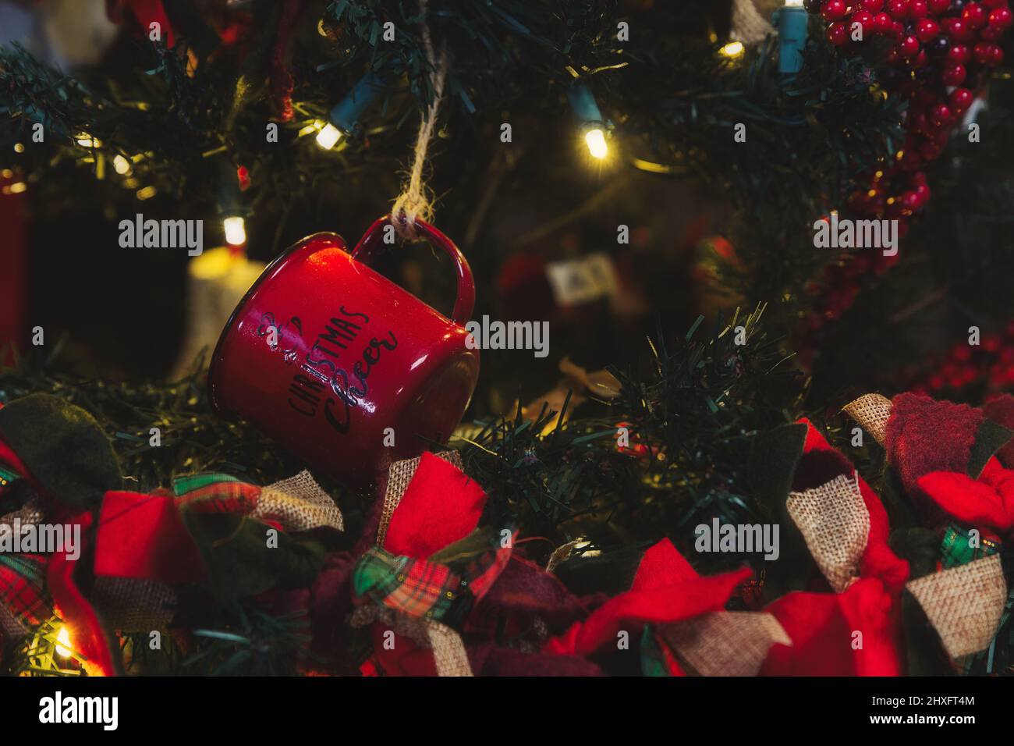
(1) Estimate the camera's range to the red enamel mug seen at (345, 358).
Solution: about 284 mm
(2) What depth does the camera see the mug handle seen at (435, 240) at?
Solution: about 299 mm
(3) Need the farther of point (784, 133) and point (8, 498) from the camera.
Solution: point (784, 133)
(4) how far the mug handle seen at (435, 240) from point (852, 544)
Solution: about 139 mm
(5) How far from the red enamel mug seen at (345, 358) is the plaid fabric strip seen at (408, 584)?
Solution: about 69 mm
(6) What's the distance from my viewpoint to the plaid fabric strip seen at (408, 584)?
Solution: about 246 mm
